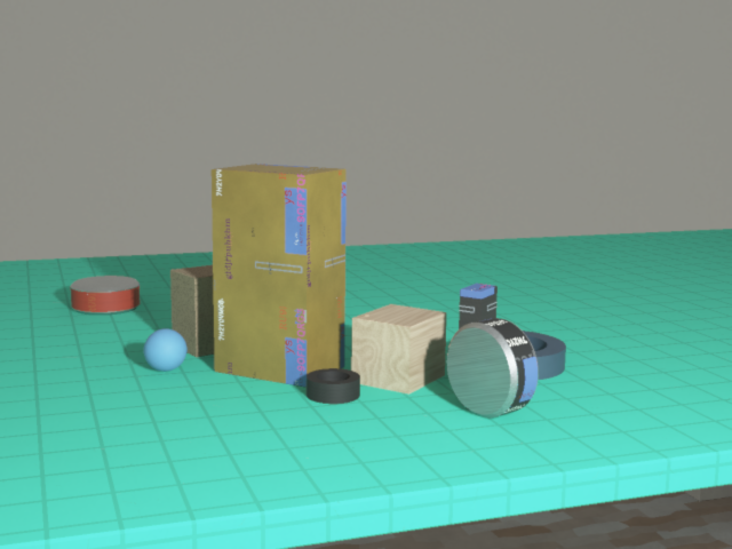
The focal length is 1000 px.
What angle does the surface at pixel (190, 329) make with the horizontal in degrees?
90
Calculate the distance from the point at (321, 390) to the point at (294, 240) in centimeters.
14.3
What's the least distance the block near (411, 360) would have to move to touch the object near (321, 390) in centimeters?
1.9
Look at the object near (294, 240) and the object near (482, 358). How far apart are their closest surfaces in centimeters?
13.7
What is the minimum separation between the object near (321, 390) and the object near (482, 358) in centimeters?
8.3
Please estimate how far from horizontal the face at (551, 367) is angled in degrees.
90
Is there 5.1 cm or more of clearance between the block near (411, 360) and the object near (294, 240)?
no
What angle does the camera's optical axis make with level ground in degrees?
11
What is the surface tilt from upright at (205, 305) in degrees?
0
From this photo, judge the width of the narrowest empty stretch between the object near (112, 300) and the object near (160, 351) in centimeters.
23.9
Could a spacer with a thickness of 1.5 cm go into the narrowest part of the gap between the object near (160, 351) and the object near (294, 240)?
yes
